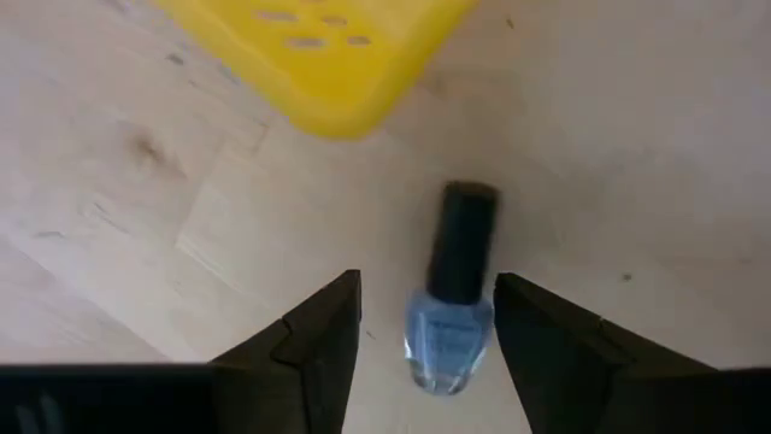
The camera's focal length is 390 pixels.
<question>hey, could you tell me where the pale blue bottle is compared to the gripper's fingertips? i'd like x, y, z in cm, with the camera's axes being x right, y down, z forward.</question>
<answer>[0.7, 1.5, 0.6]</answer>
